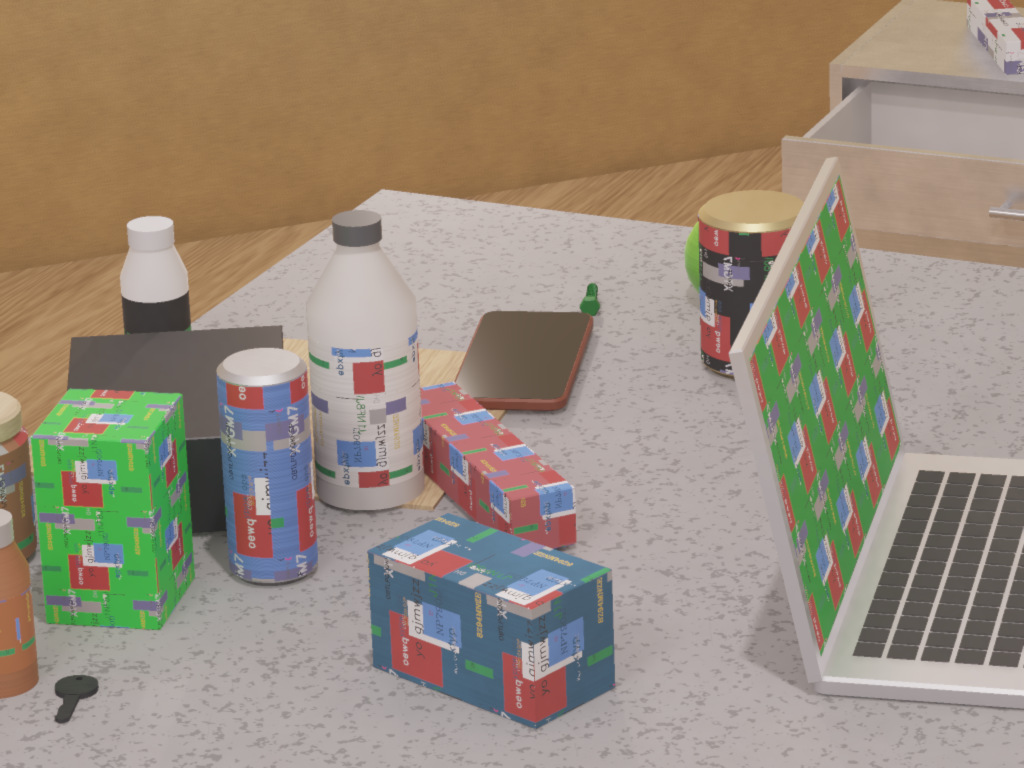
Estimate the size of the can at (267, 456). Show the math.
Actual size ≈ 14.1 cm
Edge pixels: (260, 348), (276, 585)
Apparent size = √((276 − 260)² + (585 − 348)²) = 238 px
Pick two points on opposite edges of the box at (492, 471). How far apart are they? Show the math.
Actual size ≈ 5.4 cm
Edge pixels: (461, 507), (520, 440)
Apparent size = √((520 − 461)² + (507 − 440)²) = 89 px
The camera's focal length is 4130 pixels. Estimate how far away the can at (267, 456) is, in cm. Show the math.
Distance = focal length × actual size / apparent size = 4130 × 14.1 / 238 = 244.7 cm
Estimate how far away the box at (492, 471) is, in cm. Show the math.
Distance = focal length × actual size / apparent size = 4130 × 5.4 / 89 = 250.6 cm
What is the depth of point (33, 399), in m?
5.221
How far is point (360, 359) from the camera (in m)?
2.499
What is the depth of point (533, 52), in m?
5.839
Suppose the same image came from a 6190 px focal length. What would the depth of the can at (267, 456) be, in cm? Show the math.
Distance = focal length × actual size / apparent size = 6190 × 14.1 / 238 = 366.7 cm
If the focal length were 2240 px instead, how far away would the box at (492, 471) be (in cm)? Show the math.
Distance = focal length × actual size / apparent size = 2240 × 5.4 / 89 = 135.9 cm
